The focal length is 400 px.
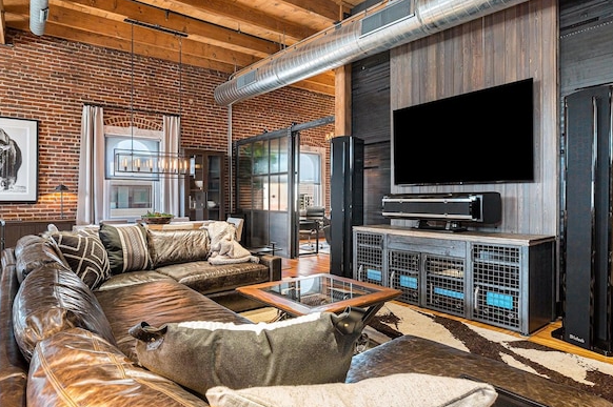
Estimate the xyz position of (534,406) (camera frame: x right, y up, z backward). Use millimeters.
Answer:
(704, -627, -1236)

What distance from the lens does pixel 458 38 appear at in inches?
159

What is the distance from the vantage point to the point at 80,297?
155 centimetres

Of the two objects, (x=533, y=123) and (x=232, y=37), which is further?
(x=232, y=37)

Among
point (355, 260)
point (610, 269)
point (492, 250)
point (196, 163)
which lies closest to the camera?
point (610, 269)

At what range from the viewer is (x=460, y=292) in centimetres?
351

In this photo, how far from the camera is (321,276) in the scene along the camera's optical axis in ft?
10.9

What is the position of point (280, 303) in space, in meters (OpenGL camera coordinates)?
(-0.16, -0.61, -2.44)

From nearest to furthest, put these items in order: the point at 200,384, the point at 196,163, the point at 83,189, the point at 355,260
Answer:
the point at 200,384
the point at 355,260
the point at 83,189
the point at 196,163

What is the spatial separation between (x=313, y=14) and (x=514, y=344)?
425 cm

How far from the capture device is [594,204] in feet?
9.01

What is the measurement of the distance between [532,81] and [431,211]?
1.44 meters

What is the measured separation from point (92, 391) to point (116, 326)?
5.15 ft

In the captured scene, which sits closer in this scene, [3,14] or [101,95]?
[3,14]

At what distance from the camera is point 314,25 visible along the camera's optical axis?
19.2 ft

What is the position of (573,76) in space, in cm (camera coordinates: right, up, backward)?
(222, 106, -330)

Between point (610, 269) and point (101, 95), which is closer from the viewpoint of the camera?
point (610, 269)

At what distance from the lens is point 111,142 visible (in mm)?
6458

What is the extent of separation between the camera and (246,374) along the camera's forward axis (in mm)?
844

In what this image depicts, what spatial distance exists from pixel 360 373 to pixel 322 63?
12.8 ft

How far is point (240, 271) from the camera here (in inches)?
140

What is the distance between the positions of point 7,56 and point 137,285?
15.8ft

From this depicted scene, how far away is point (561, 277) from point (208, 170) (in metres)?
5.79
